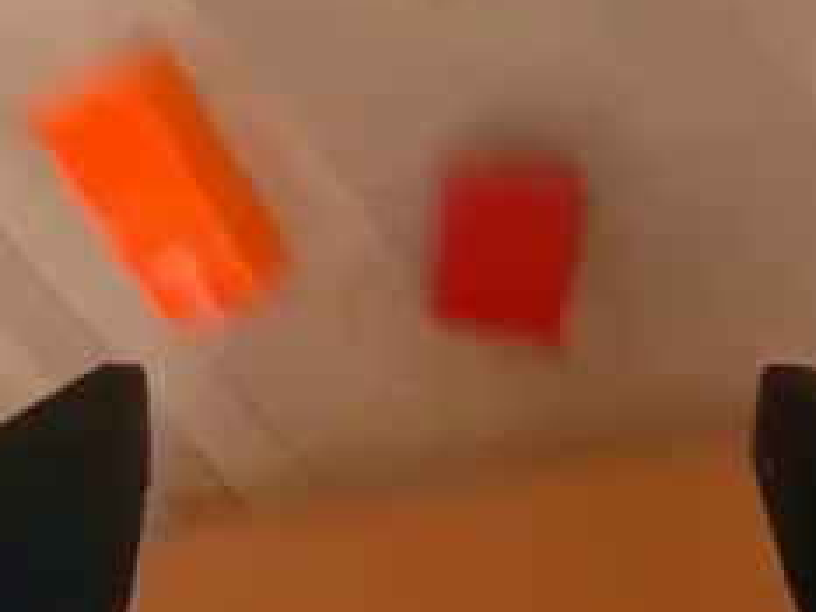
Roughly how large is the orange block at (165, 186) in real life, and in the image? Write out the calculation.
True size: about 6.5 cm
Edge pixels: (90, 74), (246, 306)
Size in the image = sqrt((246 - 90)^2 + (306 - 74)^2) = 280 px
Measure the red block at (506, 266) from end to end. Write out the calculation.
True size: about 3.9 cm
Edge pixels: (500, 333), (517, 159)
Size in the image = sqrt((517 - 500)^2 + (333 - 159)^2) = 175 px
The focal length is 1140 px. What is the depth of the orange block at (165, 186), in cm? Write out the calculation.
Distance = focal length * true size / size in the image = 1140 * 6.5 / 280 = 26.5 cm
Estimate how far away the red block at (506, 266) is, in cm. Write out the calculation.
Distance = focal length * true size / size in the image = 1140 * 3.9 / 175 = 25.4 cm
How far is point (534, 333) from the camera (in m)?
0.249
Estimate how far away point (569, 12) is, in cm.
23.1
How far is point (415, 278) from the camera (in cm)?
27.0
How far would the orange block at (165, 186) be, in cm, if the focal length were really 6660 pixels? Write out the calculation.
Distance = focal length * true size / size in the image = 6660 * 6.5 / 280 = 154.6 cm
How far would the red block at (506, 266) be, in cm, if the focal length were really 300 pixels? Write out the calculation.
Distance = focal length * true size / size in the image = 300 * 3.9 / 175 = 6.7 cm
